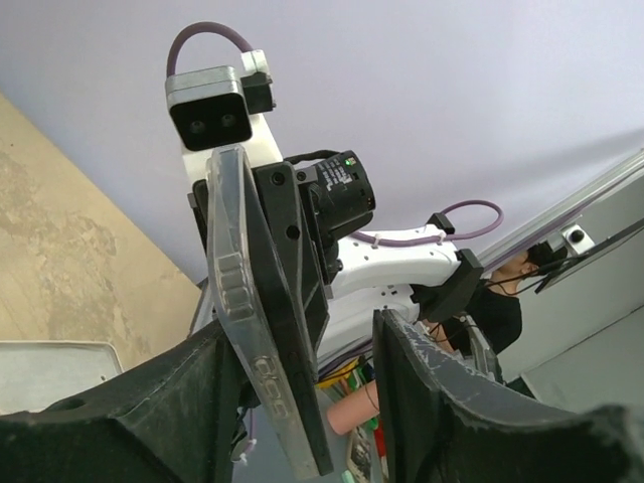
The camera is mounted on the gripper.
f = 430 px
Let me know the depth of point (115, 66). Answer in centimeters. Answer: ~67.3 cm
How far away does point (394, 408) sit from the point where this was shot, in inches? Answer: ~3.9 in
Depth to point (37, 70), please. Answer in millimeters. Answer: ~669 mm
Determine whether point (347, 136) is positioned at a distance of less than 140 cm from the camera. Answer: yes
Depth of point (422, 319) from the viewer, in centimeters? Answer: ~55.7 cm
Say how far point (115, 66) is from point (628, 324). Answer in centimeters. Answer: ~361.7 cm
